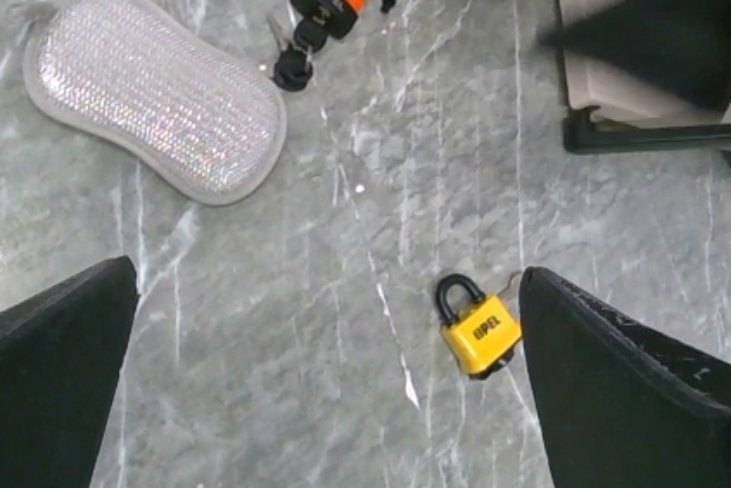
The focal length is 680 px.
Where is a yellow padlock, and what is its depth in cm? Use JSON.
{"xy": [484, 336], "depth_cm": 45.5}
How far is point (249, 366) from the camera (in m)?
0.407
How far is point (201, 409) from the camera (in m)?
0.389
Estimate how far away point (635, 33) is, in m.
0.256
